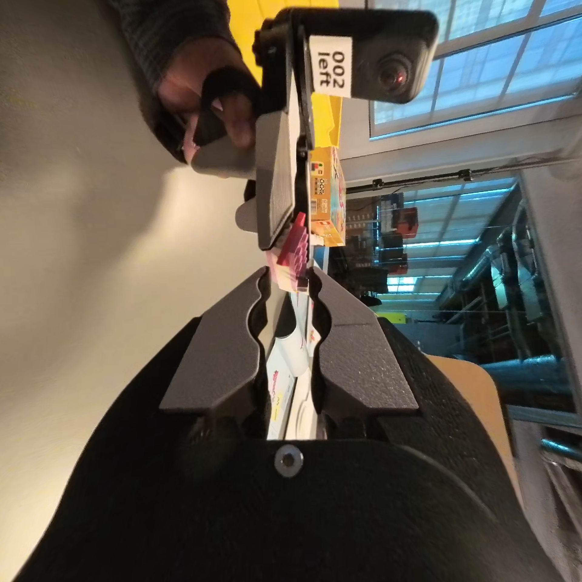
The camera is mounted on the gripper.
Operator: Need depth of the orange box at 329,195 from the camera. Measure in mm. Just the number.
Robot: 502
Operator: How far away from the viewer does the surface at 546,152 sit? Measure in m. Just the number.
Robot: 2.774
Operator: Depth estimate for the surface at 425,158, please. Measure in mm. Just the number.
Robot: 3126
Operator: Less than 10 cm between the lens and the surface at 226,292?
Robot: no
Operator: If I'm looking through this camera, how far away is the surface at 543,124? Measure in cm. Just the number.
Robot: 278.7
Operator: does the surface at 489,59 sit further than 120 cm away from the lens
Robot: yes
